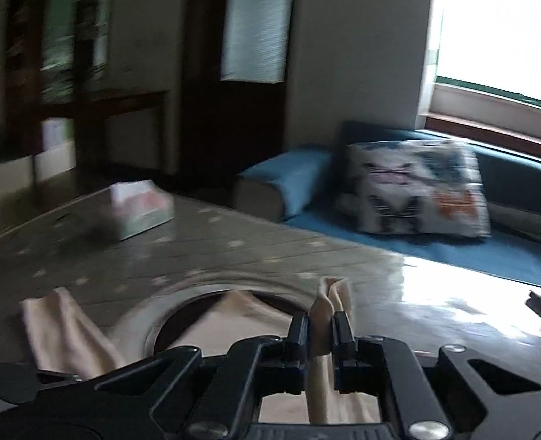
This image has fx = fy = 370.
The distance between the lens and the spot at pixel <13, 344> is 0.38 m.
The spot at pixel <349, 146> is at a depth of 1.78 m.
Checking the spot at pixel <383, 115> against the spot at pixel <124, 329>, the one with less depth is the spot at pixel <124, 329>.
